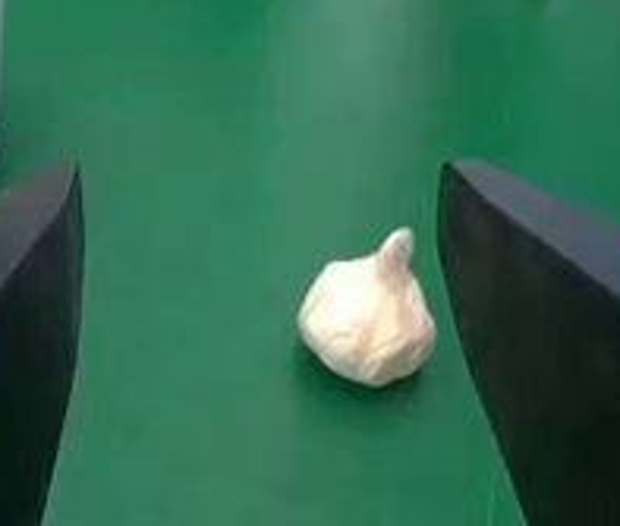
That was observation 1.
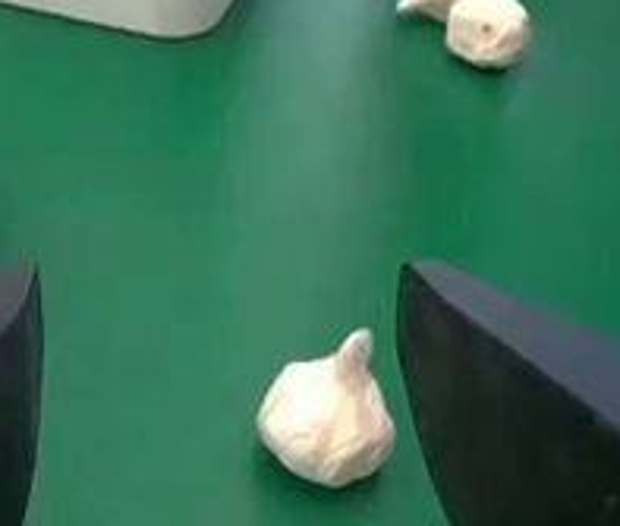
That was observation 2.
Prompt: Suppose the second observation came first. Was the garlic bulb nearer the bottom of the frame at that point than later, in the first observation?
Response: yes

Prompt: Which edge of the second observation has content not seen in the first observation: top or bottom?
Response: top

